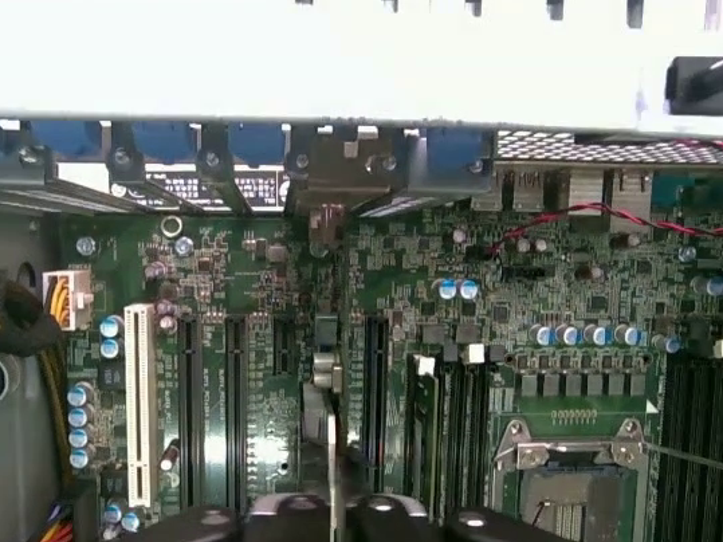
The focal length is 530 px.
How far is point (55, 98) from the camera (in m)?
0.08
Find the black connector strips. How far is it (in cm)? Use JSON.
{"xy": [235, 401], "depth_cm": 23.5}
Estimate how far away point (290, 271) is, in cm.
23.3
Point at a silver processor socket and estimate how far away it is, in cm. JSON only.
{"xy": [570, 475], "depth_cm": 24.5}
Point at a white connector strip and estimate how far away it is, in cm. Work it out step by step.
Pixel: (141, 401)
Edges: (140, 303), (145, 507)
Size in pixels = sqrt((145 - 140)^2 + (507 - 303)^2) = 204 px
Actual size ≈ 8.7 cm
Depth = focal length * actual size / size in pixels = 530 * 8.7 / 204 = 22.6 cm
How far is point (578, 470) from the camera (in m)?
0.25
